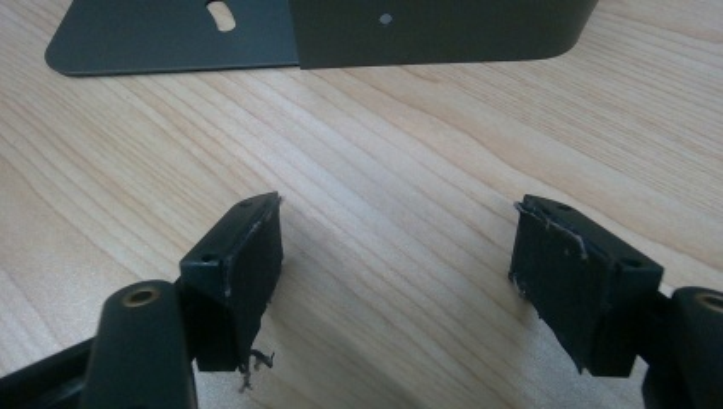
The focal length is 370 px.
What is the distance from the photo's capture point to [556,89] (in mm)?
140

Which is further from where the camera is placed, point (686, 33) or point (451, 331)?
point (686, 33)

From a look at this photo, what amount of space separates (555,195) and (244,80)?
0.388ft

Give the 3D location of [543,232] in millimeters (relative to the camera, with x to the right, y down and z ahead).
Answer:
(39, 6, 79)

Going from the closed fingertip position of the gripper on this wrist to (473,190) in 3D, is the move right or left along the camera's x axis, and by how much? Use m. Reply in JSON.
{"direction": "right", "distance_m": 0.027}

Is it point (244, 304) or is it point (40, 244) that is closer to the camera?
point (244, 304)

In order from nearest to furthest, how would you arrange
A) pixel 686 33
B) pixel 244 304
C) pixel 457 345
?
pixel 244 304 < pixel 457 345 < pixel 686 33

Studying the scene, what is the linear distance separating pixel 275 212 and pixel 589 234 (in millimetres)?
66

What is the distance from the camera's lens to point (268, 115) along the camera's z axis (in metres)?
0.134

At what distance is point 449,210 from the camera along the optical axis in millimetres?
115

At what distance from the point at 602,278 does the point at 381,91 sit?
0.333 ft

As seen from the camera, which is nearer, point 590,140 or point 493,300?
point 493,300

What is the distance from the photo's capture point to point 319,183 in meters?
0.120

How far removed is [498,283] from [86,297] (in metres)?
0.115

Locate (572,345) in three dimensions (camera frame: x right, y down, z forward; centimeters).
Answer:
(4.0, 2.7, 6.9)

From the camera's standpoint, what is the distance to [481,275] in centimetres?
10.5

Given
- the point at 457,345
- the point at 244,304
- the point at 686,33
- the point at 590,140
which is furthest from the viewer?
the point at 686,33

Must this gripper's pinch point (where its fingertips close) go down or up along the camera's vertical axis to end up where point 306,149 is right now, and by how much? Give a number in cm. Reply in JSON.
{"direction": "up", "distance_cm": 2.5}

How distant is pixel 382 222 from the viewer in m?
0.113

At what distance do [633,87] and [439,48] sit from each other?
0.076 m

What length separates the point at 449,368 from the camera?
0.305 ft

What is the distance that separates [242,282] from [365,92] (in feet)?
0.312

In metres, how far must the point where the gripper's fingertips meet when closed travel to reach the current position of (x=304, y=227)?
0.026

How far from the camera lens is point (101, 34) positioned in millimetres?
154

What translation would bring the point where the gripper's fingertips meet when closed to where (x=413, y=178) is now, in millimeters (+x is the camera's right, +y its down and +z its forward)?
(8, -15, 9)

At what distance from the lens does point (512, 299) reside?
0.333 ft

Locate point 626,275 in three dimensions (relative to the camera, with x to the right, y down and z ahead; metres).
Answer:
(0.042, 0.011, 0.058)
